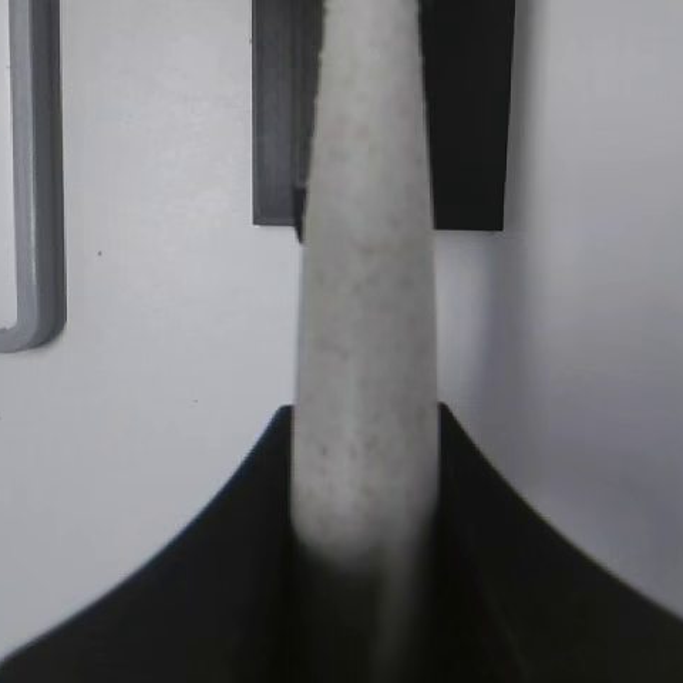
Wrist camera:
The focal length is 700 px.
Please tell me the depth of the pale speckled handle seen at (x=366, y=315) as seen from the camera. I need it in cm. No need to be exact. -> It's about 8 centimetres away.
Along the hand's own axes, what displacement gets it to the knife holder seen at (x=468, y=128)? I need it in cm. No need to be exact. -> You'd move 3 centimetres to the right, 4 centimetres up and 11 centimetres forward.
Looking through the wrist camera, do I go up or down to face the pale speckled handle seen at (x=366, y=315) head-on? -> Direction: up.
